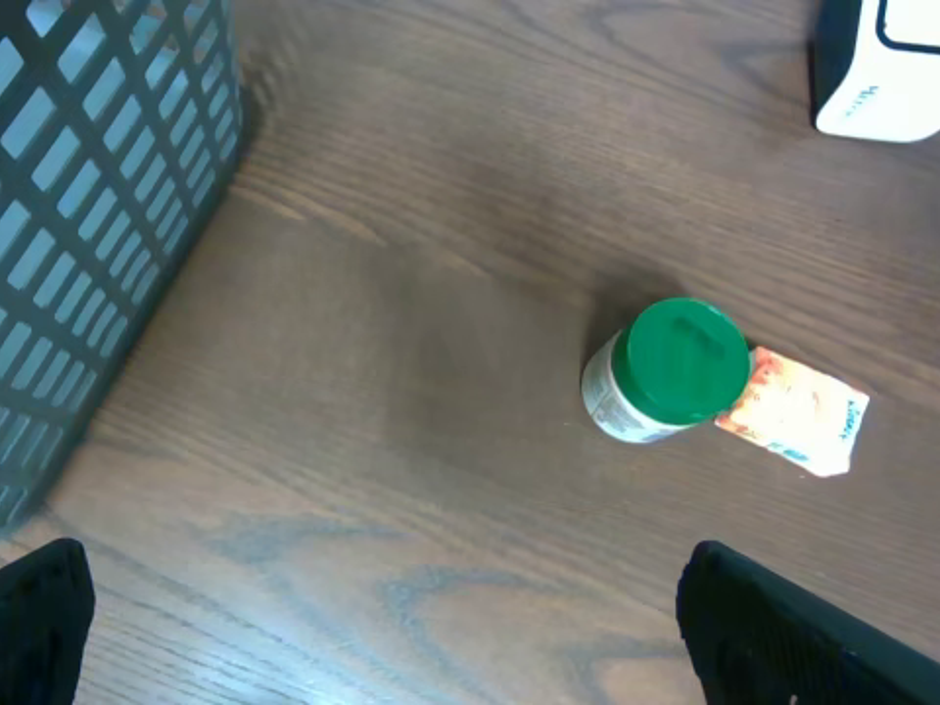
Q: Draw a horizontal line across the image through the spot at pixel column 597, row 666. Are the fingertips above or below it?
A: above
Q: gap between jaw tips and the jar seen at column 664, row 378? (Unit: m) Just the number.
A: 0.279
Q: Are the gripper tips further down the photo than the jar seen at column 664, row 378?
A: yes
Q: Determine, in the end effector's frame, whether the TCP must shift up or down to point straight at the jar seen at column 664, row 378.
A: down
